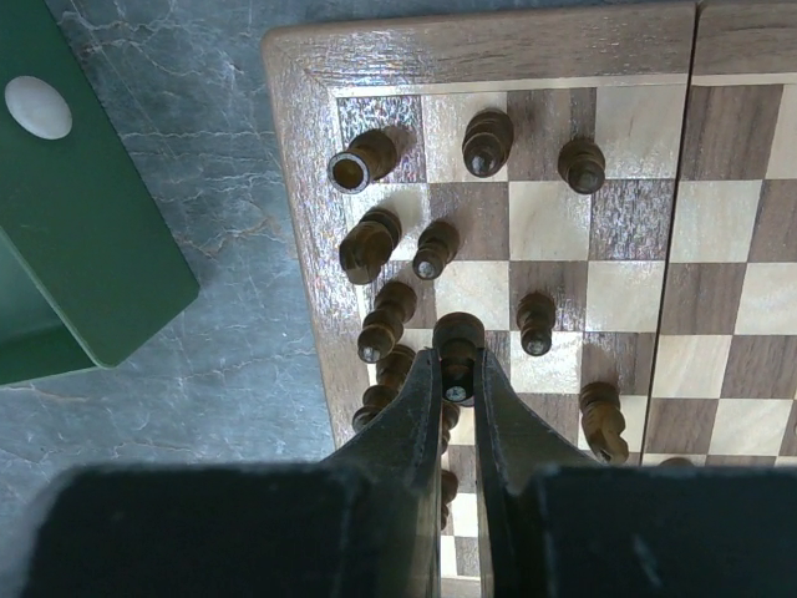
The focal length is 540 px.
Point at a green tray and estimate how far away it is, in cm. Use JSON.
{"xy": [67, 279], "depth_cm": 19.0}
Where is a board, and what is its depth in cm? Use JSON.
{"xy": [757, 150], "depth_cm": 17.9}
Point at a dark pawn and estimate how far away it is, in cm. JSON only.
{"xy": [490, 130], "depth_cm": 16.6}
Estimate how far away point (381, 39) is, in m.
0.177
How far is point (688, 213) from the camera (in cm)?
19.1
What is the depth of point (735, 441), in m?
0.232
